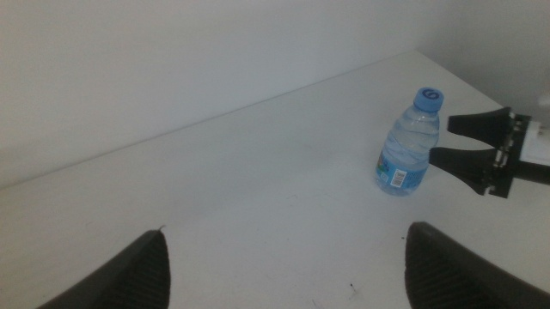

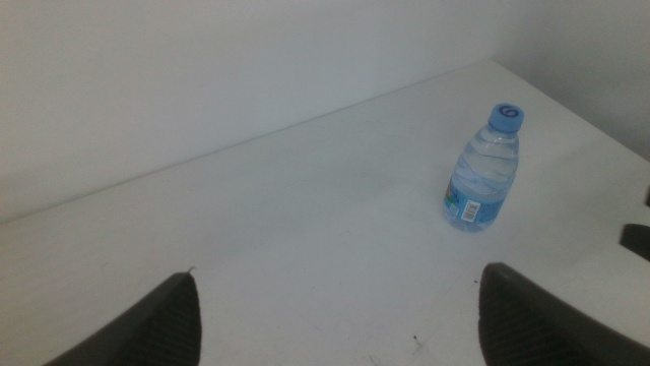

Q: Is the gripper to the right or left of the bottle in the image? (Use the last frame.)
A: left
